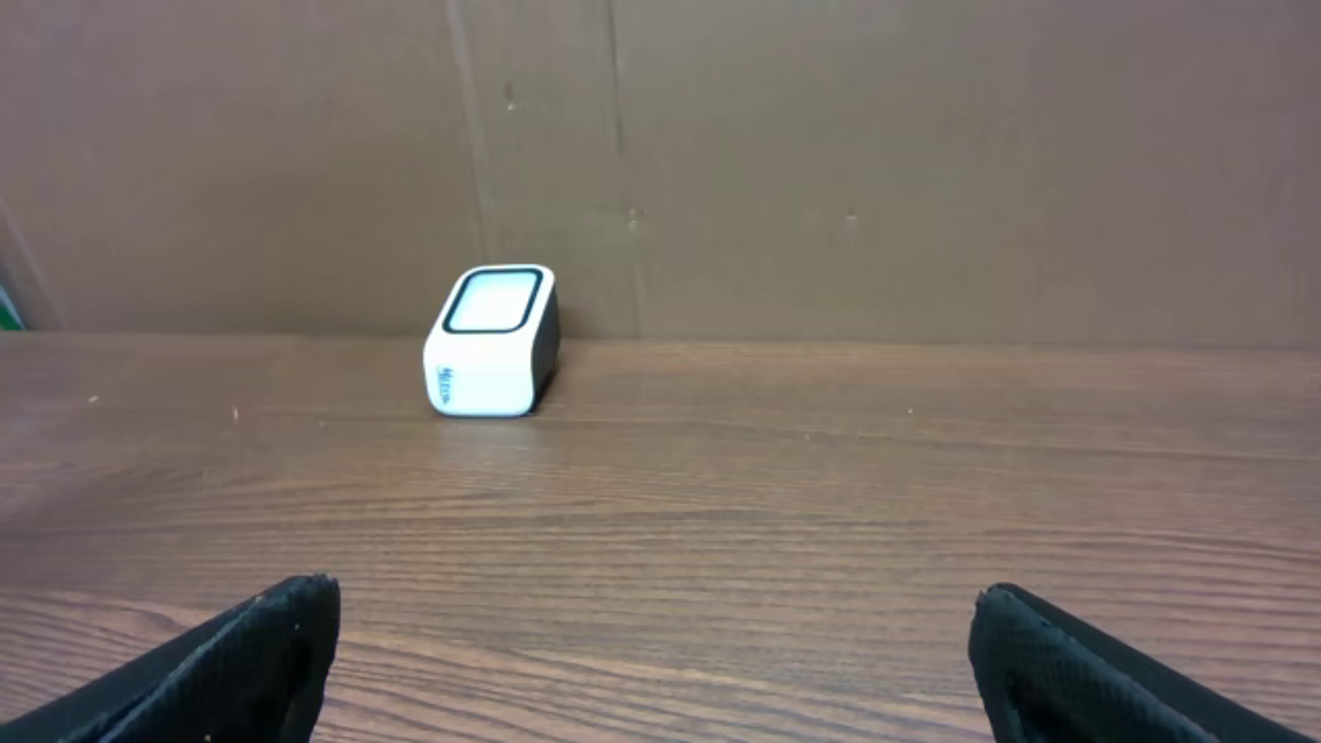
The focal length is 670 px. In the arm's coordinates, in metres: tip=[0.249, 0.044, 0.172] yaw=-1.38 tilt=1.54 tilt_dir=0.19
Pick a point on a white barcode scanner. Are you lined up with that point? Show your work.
White barcode scanner: pixel (492, 341)
Spot straight below the gripper: below the picture
Error right in the picture: about -0.138 m
Error up in the picture: about 0.408 m
Picture right, in the arm's axes = (cos(yaw), sin(yaw)) = (cos(-1.38), sin(-1.38)) = (0.190, -0.982)
Picture up, in the arm's axes = (-sin(yaw), cos(yaw)) = (0.982, 0.190)
Move = error right * picture right + error up * picture up = -0.138 * (0.190, -0.982) + 0.408 * (0.982, 0.190) = (0.374, 0.213) m
Target = tip + move = (0.249, 0.044) + (0.374, 0.213) = (0.623, 0.257) m
Distance to move = sqrt(0.374^2 + 0.213^2) = 0.430 m
Lined up (within 0.02 m)? 0.430 >= 0.02, so no
